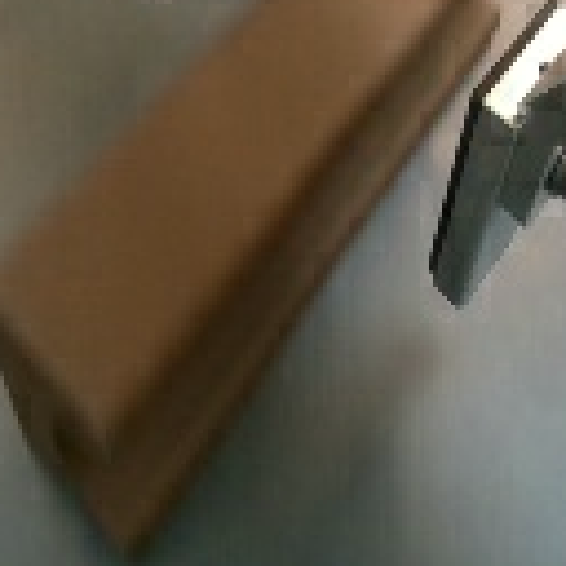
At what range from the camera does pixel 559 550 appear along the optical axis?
0.472 feet

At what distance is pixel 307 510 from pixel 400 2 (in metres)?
0.078

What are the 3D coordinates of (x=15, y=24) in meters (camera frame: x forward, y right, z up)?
(0.181, -0.072, 0.052)

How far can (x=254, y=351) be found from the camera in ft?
0.475

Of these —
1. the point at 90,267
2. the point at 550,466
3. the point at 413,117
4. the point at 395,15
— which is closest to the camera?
the point at 90,267

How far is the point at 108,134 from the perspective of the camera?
17.0 cm

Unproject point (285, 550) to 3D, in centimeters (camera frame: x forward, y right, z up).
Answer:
(13.7, 0.0, -3.9)

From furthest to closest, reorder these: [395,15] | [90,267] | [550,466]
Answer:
[550,466] > [395,15] > [90,267]

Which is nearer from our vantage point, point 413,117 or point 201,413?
point 201,413

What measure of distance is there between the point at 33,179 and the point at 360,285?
3.15 inches

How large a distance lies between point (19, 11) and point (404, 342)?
122mm

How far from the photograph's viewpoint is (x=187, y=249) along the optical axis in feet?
0.342

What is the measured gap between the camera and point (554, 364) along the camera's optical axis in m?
0.161

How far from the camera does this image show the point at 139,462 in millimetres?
132

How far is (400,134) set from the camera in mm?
172

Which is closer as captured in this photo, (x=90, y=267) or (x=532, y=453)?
(x=90, y=267)

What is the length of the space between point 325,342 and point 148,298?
6.3cm

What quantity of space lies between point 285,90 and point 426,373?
0.063 metres

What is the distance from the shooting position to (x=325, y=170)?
12.0 centimetres

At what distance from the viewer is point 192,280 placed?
102mm

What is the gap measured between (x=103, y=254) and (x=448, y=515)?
8.3cm

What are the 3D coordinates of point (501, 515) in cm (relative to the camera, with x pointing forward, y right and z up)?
(14.5, 4.5, -3.6)
